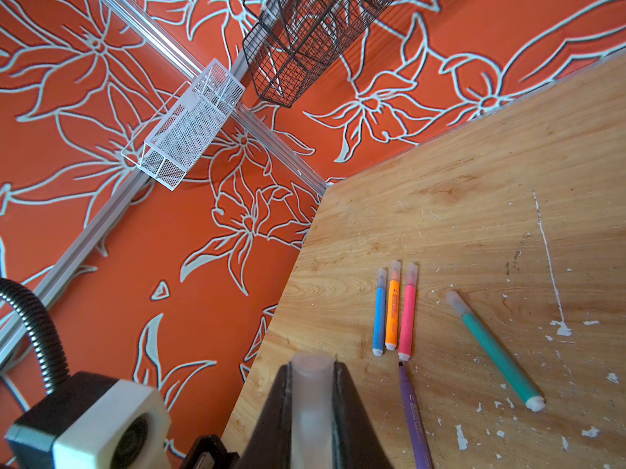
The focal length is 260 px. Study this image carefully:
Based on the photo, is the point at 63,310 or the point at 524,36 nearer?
the point at 524,36

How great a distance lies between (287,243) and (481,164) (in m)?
0.530

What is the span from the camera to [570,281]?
0.266m

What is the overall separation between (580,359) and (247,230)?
2.146 ft

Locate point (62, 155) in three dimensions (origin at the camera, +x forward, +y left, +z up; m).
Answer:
(0.518, 0.499, 0.148)

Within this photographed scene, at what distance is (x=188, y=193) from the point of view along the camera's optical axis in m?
0.649

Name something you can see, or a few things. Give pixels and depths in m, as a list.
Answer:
- purple pen (413, 417): 0.301 m

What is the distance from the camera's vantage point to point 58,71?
0.530 meters

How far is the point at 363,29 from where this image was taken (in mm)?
450

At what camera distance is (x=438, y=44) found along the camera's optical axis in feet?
1.472

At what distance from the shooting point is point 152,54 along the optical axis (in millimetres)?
642

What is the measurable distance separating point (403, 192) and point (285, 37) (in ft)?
1.249

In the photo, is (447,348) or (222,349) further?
(222,349)

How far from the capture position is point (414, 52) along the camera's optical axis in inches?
18.55

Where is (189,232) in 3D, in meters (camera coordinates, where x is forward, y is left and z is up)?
(0.640, 0.301, 0.005)

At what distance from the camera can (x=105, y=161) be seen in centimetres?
55.8

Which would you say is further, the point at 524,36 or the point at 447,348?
the point at 524,36

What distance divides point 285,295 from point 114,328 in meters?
0.364
